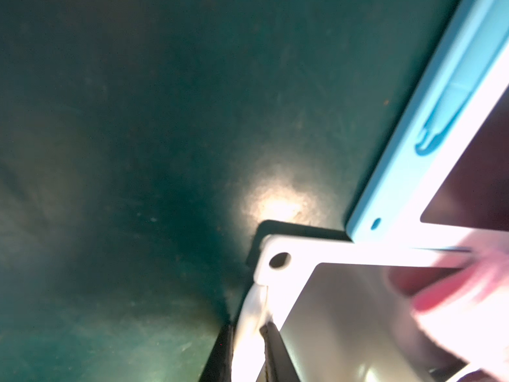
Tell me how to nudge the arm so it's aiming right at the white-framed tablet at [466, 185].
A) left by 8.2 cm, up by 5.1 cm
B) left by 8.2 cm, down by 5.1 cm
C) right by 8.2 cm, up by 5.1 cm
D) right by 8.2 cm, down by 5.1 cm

C)

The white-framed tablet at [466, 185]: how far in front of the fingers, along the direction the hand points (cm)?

1.2 cm

